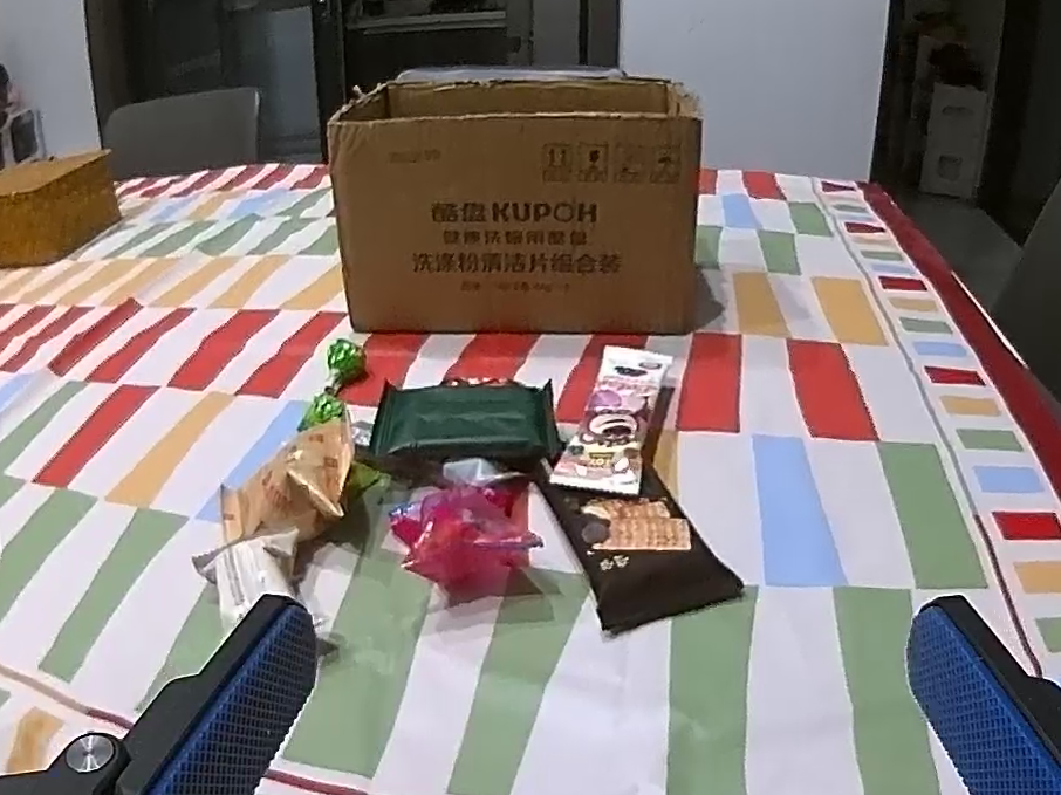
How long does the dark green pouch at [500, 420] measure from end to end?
Estimated 0.090 m.
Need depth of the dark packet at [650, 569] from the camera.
It's about 0.287 m away.
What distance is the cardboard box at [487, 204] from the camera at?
The camera is 0.434 m from the cardboard box at [487, 204].
